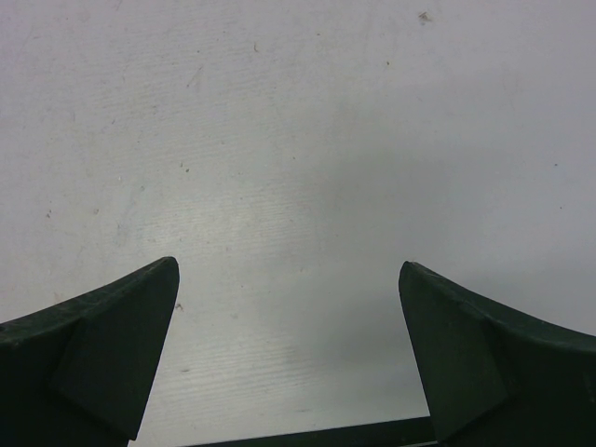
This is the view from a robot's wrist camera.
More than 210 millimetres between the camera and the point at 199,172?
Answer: Yes.
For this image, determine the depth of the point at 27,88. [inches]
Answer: Around 12.4 inches.
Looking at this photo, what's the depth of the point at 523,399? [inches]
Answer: Around 2.7 inches.
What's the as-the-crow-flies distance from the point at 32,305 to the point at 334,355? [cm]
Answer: Around 24.7 centimetres.
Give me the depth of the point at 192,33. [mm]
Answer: Around 312 millimetres.
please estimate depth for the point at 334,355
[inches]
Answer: Around 11.0 inches.
